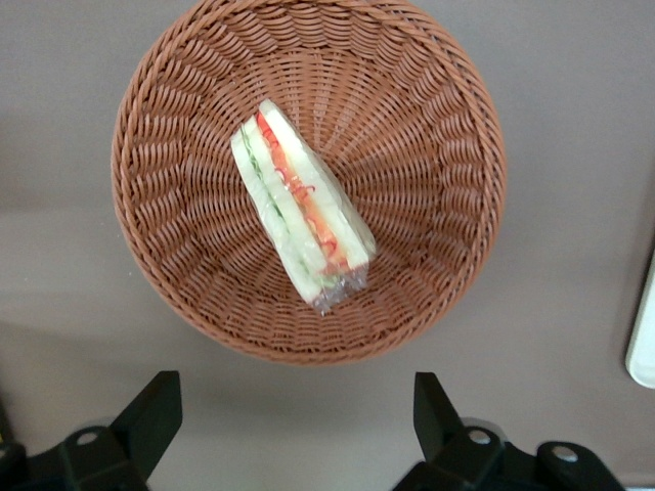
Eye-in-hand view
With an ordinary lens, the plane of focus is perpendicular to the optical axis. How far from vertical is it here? 70 degrees
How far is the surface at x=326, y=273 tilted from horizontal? 15 degrees
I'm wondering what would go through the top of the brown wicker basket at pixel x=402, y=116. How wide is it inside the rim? 0.275 meters
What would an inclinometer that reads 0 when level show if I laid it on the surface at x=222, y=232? 5 degrees
